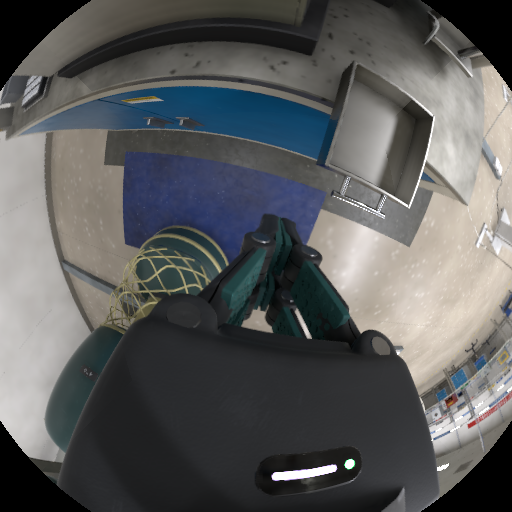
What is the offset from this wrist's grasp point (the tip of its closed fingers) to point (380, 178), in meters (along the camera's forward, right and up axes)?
(0.004, 0.106, 0.072)

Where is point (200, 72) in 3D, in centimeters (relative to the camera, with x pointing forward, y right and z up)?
(10.0, -5.0, 16.5)

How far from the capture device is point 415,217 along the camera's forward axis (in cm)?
80.9

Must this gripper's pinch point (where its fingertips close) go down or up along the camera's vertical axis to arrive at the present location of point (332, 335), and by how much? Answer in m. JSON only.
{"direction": "down", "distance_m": 0.027}

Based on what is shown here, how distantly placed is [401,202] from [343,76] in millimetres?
120

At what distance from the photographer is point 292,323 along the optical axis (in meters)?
0.09

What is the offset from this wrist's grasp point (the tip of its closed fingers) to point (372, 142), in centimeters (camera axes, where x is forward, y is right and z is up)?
(-1.1, 9.4, 10.1)

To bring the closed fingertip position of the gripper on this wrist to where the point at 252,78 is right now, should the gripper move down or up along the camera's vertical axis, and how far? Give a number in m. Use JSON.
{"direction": "up", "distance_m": 0.151}

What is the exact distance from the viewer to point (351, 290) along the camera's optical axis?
1.09 metres

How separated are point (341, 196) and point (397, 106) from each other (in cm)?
12.0

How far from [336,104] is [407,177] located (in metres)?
0.09

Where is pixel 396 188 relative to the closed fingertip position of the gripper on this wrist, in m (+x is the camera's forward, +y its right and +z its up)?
(0.006, 0.128, 0.066)

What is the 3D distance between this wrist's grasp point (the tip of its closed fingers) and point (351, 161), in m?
0.11

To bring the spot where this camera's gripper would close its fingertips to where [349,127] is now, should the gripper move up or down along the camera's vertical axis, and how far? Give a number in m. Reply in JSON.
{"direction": "up", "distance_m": 0.110}

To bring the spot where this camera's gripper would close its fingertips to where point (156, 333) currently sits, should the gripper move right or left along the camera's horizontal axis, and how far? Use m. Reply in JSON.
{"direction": "left", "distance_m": 0.029}

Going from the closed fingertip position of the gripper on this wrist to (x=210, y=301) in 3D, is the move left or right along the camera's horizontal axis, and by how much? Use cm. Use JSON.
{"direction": "left", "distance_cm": 2.3}

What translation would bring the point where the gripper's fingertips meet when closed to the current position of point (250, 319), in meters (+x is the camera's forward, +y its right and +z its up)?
(1.147, -0.050, -0.461)

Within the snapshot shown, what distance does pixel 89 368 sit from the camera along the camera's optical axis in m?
0.28

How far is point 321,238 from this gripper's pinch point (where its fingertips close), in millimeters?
886

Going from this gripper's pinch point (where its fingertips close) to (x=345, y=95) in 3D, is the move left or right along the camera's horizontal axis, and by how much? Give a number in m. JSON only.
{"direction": "right", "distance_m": 0.054}
